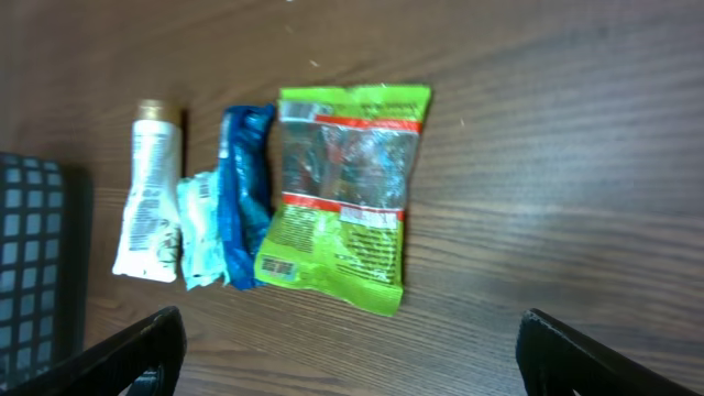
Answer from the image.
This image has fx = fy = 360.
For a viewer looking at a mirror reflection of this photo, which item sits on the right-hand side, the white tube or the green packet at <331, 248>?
the white tube

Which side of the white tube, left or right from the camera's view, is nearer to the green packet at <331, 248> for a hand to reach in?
right

